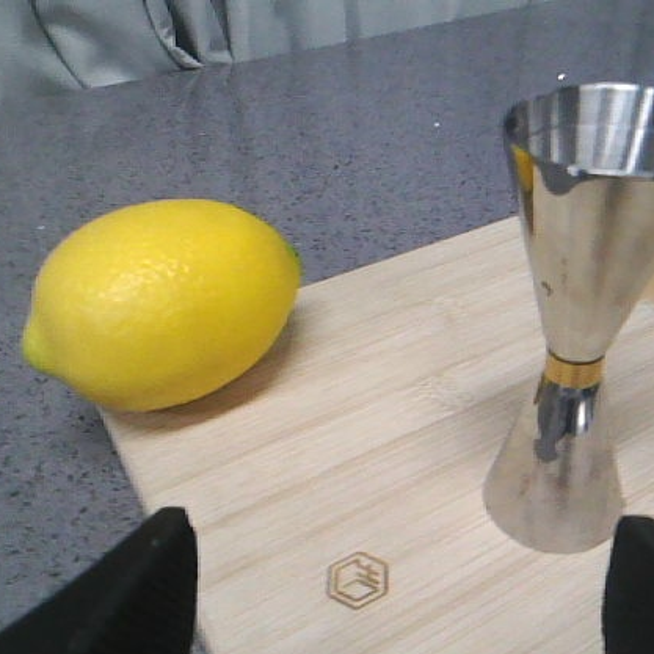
Input: Would the lemon be to the right of the fingers in this picture?
1: Yes
2: No
Output: 2
Input: What lateral direction should the gripper take to approach the jigger?
1: right
2: left
Output: 1
Input: Which is it in the photo: is the lemon up or down from the jigger?
1: down
2: up
Output: 1
